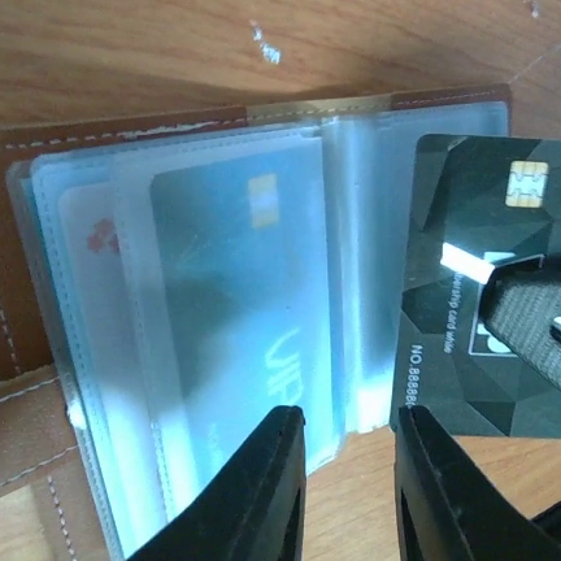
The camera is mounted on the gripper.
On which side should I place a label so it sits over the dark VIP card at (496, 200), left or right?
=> right
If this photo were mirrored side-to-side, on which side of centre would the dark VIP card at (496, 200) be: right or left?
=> left
